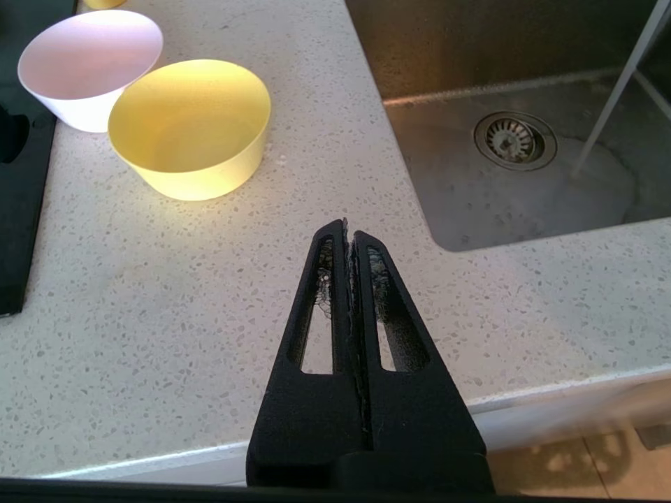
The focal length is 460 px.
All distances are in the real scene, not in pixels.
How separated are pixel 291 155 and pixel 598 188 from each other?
1.519 ft

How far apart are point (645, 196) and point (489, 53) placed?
11.38 inches

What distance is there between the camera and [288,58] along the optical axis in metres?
0.442

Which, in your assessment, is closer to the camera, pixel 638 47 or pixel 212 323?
pixel 212 323

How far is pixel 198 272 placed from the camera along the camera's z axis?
31.5 cm

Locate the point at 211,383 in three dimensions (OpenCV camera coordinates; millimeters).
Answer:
(-77, 82, 274)

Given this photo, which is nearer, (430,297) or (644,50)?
(430,297)

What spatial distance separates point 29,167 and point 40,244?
0.271ft

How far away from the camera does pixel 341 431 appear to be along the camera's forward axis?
76 mm

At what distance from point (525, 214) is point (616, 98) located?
279 mm

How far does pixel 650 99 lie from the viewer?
2.355 feet

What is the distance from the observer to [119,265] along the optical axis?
318mm

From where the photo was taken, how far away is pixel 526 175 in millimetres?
642

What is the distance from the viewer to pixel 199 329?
0.293 m

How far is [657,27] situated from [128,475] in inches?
34.23

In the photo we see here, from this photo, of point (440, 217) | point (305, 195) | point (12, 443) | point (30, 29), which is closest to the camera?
point (12, 443)

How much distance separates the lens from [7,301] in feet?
0.975

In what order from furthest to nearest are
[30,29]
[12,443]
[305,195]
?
1. [30,29]
2. [305,195]
3. [12,443]

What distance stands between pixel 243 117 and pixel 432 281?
0.661 ft

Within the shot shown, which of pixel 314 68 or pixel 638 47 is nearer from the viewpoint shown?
pixel 314 68

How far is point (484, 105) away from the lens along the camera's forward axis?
71.6 centimetres

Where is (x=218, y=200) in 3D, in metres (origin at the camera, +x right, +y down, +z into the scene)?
(-0.091, -0.039, 0.348)

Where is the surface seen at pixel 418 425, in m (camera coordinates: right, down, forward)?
(0.014, 0.030, 0.078)
